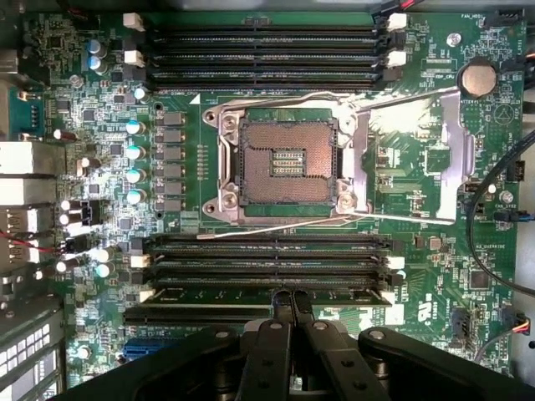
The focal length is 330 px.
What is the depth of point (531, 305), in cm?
20.5
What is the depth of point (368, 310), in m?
0.207
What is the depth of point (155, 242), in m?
0.194
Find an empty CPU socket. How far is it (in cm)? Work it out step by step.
Pixel: (287, 158)
Edge pixels: (239, 162), (334, 162)
Span in the image = 334 - 239 = 95 px
Physical span ≈ 5.7 cm
Distance from the camera = focal length · physical span / span in the image = 330 · 5.7 / 95 = 19.8 cm
